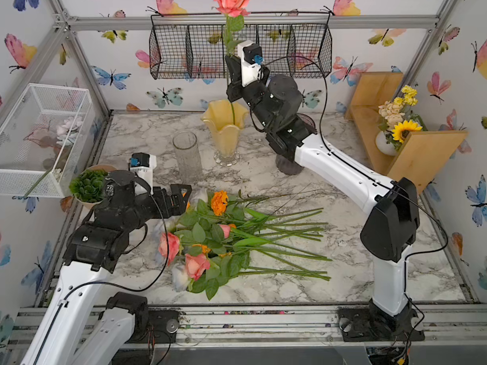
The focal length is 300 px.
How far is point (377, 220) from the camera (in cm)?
48.9
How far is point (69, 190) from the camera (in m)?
0.85
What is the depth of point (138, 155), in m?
0.65
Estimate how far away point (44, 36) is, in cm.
89.6
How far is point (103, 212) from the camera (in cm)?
53.3
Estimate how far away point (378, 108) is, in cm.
93.2
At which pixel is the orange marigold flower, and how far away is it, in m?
(219, 200), 0.880 m
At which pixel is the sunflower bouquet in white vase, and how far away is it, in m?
(396, 125), 0.836 m
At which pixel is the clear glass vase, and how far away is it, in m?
(185, 142), 0.955 m
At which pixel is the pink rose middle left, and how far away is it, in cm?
(170, 244), 76.8 cm
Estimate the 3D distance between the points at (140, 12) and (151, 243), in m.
0.72
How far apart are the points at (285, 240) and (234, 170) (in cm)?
29.3
